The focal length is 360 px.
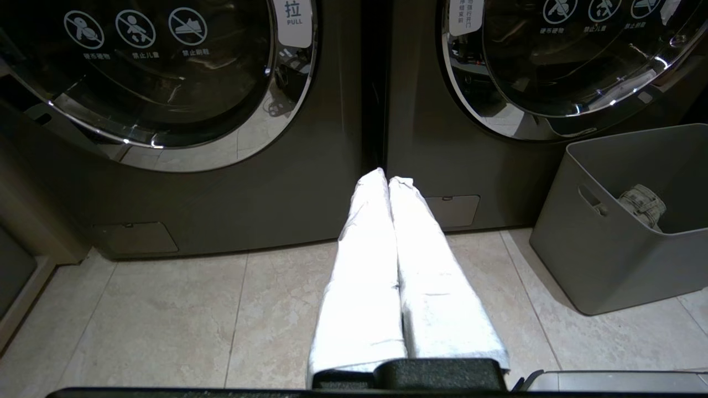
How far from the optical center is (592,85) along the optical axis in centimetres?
68.6

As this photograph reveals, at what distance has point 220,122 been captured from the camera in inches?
25.60

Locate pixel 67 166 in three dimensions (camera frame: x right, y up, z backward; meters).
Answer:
(-0.561, 0.073, -0.701)

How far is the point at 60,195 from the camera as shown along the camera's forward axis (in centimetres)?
76.3

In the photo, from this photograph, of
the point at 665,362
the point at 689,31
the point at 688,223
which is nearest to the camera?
the point at 689,31

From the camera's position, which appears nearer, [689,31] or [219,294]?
[689,31]

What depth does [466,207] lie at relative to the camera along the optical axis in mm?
879

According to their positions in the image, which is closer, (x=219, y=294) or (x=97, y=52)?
(x=97, y=52)

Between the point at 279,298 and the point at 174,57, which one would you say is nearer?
the point at 174,57

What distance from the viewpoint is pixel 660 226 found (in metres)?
0.914

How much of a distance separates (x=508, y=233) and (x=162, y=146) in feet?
2.752

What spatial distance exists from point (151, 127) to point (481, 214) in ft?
2.460

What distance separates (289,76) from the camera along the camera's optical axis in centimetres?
58.8

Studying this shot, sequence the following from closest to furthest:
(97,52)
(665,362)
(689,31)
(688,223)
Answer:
(97,52) < (689,31) < (665,362) < (688,223)

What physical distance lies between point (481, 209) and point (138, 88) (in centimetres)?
76.6

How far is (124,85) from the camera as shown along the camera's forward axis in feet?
1.956

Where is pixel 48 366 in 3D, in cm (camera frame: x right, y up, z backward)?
(-63.7, -34.1, -74.9)

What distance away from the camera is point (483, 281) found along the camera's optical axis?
2.806 feet

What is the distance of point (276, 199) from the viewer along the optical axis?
0.812 meters

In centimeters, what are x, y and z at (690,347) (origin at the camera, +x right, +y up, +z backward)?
(68.8, -29.6, -72.8)

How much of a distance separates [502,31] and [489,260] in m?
0.535

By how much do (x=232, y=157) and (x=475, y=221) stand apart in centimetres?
60.4

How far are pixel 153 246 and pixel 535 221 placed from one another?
978mm
